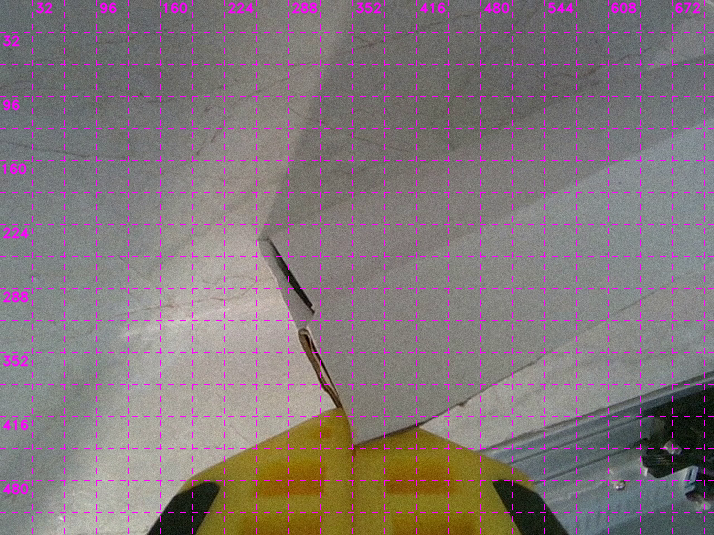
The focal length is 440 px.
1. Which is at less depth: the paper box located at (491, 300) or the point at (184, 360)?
paper box located at (491, 300)
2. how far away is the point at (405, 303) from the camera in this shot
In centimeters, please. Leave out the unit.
8.9
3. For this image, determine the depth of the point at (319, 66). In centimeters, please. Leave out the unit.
18.8
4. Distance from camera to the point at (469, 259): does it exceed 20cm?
no
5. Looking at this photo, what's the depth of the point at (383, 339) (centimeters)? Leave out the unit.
8.4
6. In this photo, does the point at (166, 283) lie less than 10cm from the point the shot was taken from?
no
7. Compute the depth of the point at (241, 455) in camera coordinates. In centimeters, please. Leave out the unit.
7.1
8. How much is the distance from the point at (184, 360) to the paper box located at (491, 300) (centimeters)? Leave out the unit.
16.9
